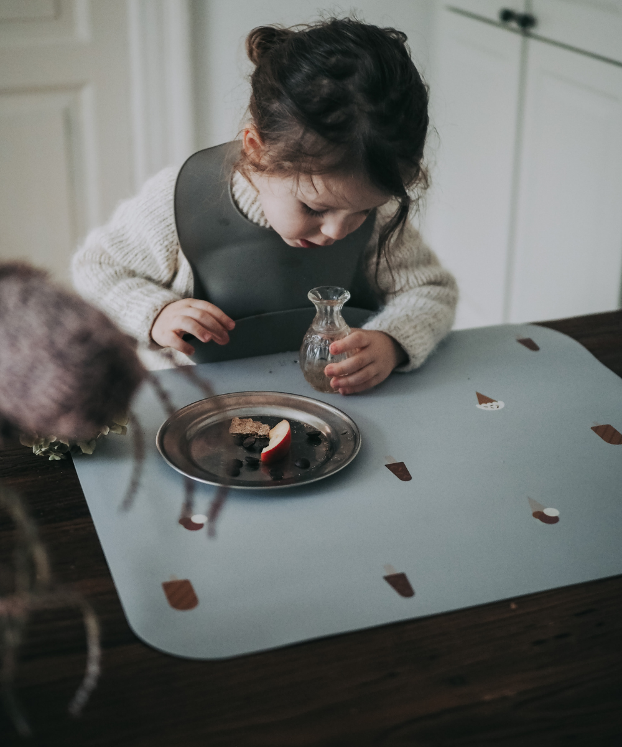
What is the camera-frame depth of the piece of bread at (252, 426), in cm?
78.5
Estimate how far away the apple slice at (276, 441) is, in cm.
74.7
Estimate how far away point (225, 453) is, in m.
0.780
